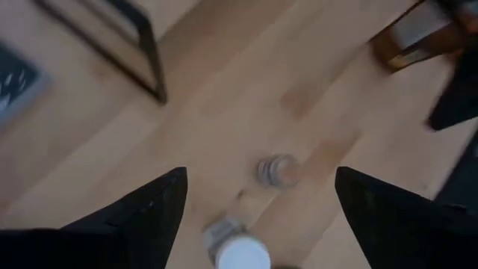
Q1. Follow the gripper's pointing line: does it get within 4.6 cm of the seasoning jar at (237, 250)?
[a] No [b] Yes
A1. [a] No

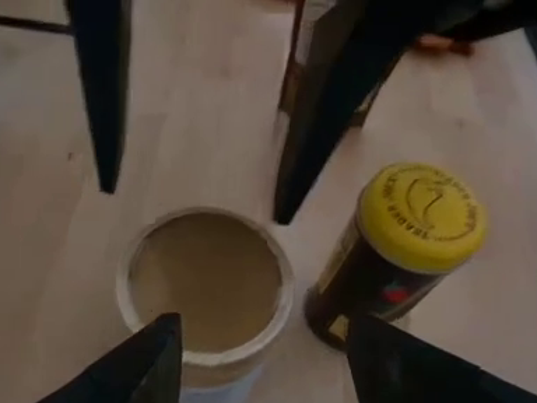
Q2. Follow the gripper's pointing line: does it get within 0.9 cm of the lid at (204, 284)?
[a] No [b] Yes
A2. [a] No

